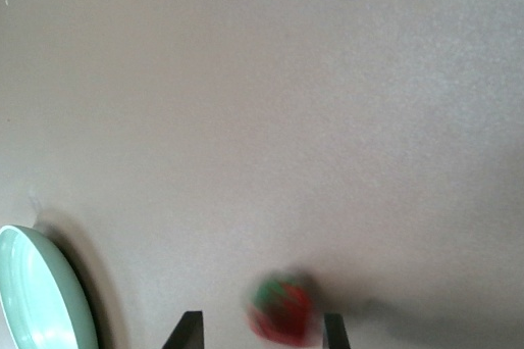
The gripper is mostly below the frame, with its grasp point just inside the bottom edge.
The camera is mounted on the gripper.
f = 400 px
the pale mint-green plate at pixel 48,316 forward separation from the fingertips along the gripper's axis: 24.5 centimetres
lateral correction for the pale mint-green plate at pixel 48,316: left
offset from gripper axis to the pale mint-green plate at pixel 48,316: left by 24.5 centimetres, down by 10.4 centimetres
